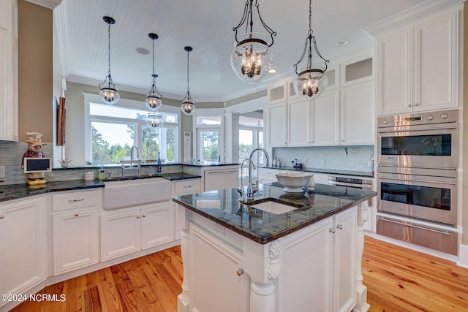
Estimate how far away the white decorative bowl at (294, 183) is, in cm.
177.9
